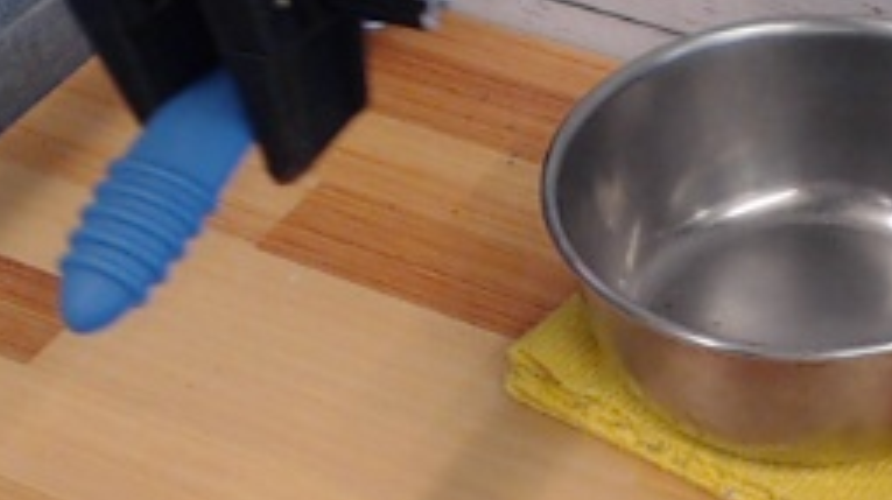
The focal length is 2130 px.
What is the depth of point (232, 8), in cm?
37.7
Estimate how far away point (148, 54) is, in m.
0.40
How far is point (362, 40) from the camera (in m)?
0.40
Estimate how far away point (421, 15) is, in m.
0.37
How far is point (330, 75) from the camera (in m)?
0.41
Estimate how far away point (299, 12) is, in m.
0.38
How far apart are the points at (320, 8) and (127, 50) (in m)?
0.04
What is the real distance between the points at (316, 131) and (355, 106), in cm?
2.0
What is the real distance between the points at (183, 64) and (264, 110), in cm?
3.0
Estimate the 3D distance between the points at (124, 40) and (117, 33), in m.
0.002
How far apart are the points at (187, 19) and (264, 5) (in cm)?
4.5
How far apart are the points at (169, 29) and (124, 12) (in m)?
0.01
